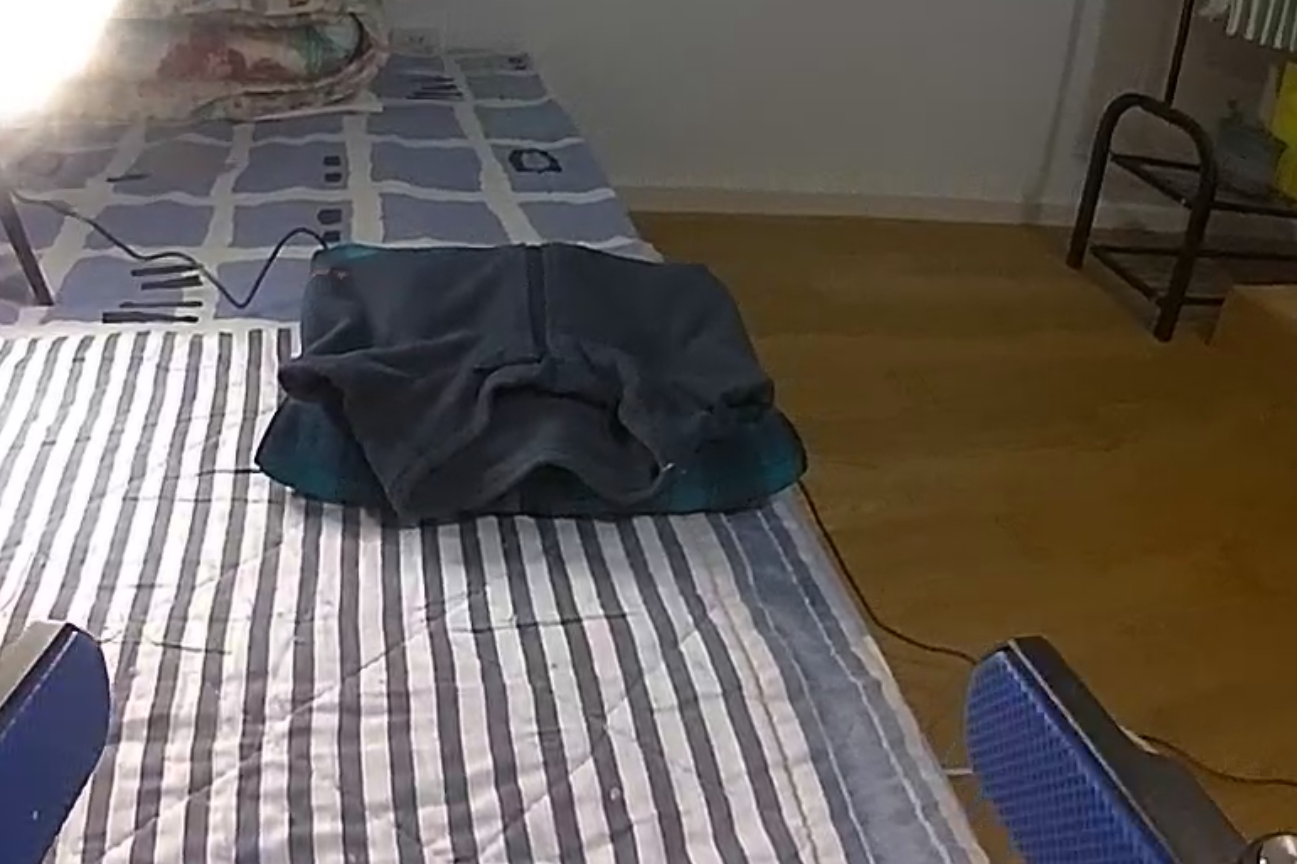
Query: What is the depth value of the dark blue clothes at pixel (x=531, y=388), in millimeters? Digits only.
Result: 584
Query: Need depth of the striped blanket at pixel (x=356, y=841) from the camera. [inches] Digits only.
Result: 15.0
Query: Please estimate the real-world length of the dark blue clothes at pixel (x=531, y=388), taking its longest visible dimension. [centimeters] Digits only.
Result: 28.2
